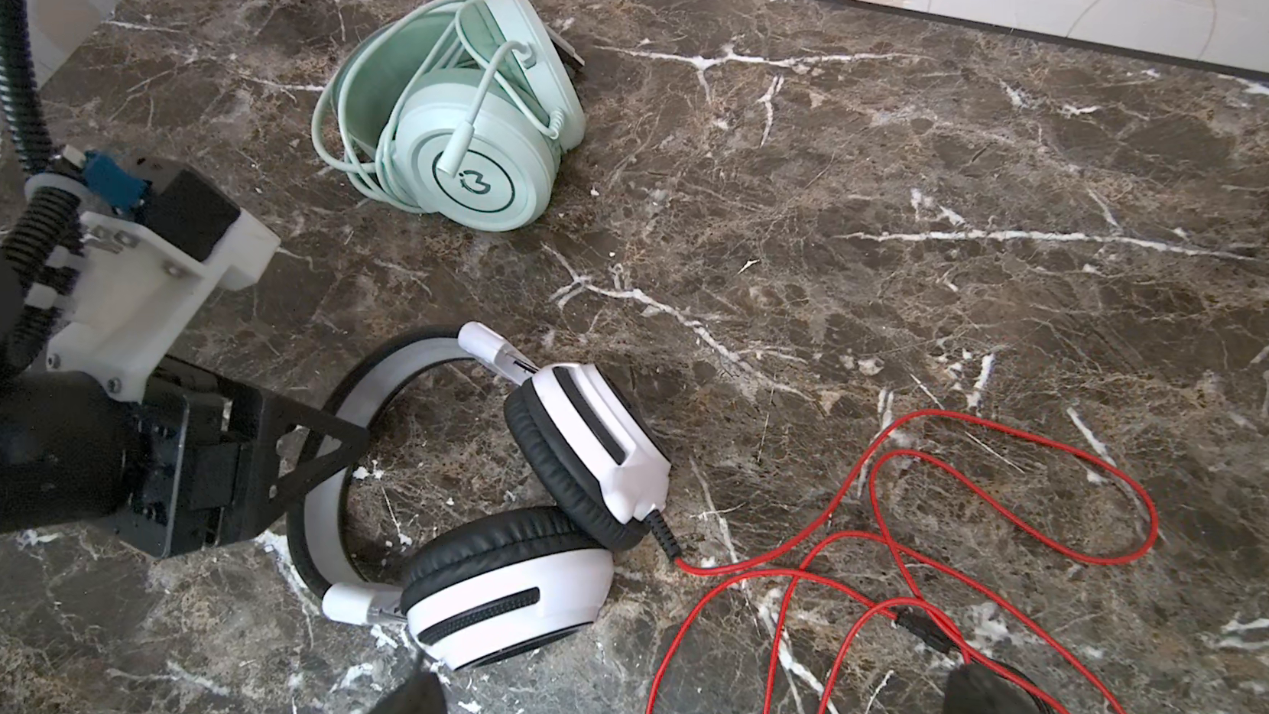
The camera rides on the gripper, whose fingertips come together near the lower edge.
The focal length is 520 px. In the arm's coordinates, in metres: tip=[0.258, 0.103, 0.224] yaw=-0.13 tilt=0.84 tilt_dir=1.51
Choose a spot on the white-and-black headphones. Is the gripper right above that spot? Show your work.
White-and-black headphones: at (508, 581)
Where the gripper would land: (722, 640)
Offset right in the picture ≈ -0.089 m
Offset up in the picture ≈ 0.027 m
Picture right, in the arm's axes = (cos(yaw), sin(yaw)) = (cos(-0.13), sin(-0.13)) = (0.992, -0.130)
Picture up, in the arm's axes = (-sin(yaw), cos(yaw)) = (0.130, 0.992)
Move = offset right * picture right + offset up * picture up = -0.089 * (0.992, -0.130) + 0.027 * (0.130, 0.992) = (-0.085, 0.038) m
Goal = tip + move = (0.258, 0.103) + (-0.085, 0.038) = (0.173, 0.141) m
Distance to move = sqrt((-0.085)^2 + 0.038^2) = 0.093 m
Lined up (within 0.02 m)? 0.093 >= 0.02, so no
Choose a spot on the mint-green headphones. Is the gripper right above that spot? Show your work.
Mint-green headphones: at (452, 96)
Where the gripper would land: (722, 640)
Offset right in the picture ≈ -0.151 m
Offset up in the picture ≈ 0.287 m
Picture right, in the arm's axes = (cos(yaw), sin(yaw)) = (cos(-0.13), sin(-0.13)) = (0.992, -0.130)
Picture up, in the arm's axes = (-sin(yaw), cos(yaw)) = (0.130, 0.992)
Move = offset right * picture right + offset up * picture up = -0.151 * (0.992, -0.130) + 0.287 * (0.130, 0.992) = (-0.112, 0.304) m
Goal = tip + move = (0.258, 0.103) + (-0.112, 0.304) = (0.146, 0.407) m
Distance to move = sqrt((-0.112)^2 + 0.304^2) = 0.324 m
Lined up (within 0.02 m)? 0.324 >= 0.02, so no
